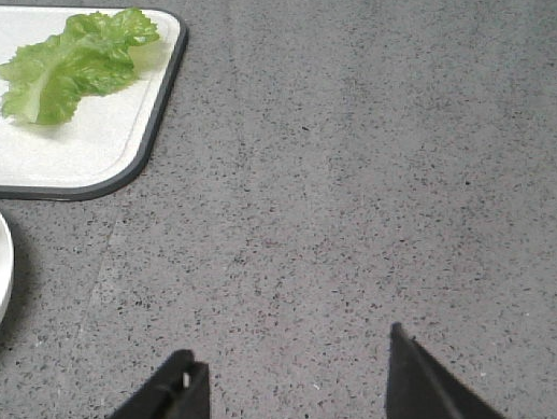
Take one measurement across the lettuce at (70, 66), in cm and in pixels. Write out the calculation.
True size ≈ 13.6 cm
Endpoints: (1, 107), (150, 21)
Size in the image = √((150 − 1)² + (107 − 21)²) = 172 px
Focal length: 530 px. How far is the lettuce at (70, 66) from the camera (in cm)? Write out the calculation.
Distance = focal length × true size / size in the image = 530 × 13.6 / 172 = 41.9 cm
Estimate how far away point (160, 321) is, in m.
0.299
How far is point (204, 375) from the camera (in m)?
0.103
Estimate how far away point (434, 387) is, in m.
0.090
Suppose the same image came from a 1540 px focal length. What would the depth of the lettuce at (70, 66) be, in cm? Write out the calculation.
Distance = focal length × true size / size in the image = 1540 × 13.6 / 172 = 121.8 cm
